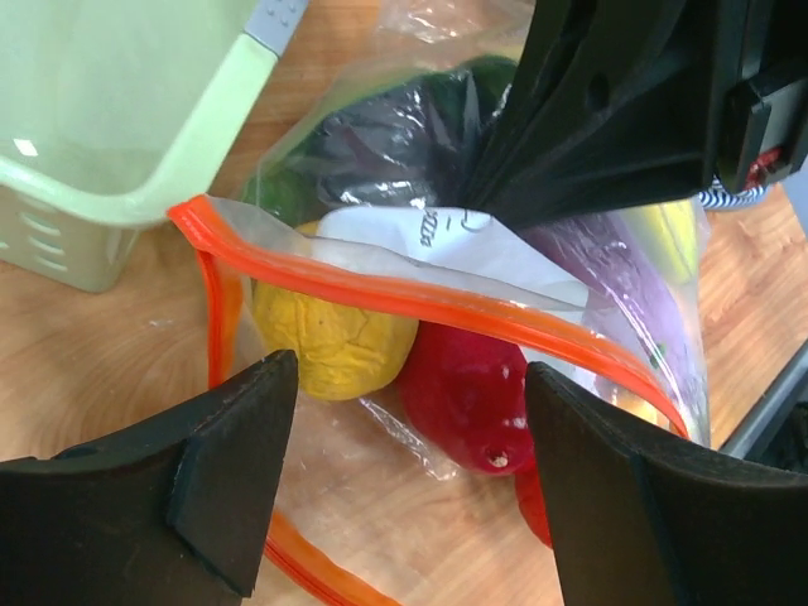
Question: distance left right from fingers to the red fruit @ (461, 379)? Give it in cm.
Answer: Right: 1.7 cm.

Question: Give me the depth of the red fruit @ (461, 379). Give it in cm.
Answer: 16.2 cm.

